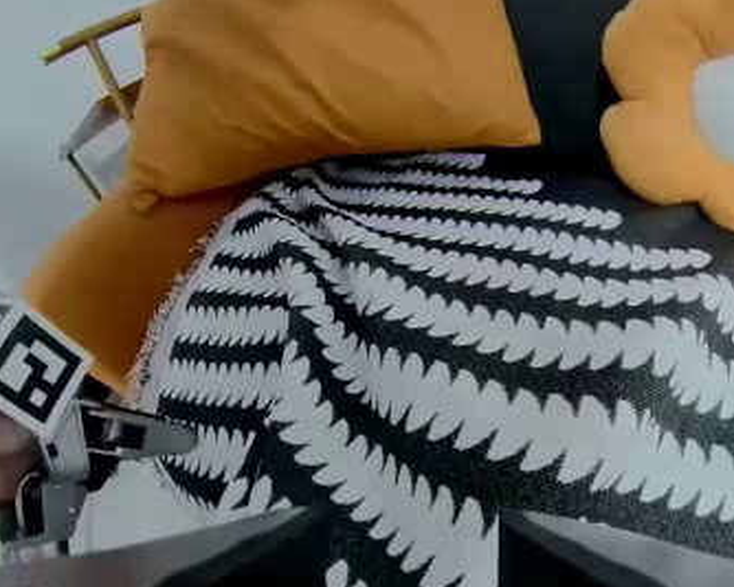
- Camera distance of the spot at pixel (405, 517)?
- 0.14m.
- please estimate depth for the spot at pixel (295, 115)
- 0.35m.
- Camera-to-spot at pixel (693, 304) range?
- 0.17m.
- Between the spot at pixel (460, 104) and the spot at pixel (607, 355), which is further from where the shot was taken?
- The spot at pixel (460, 104).
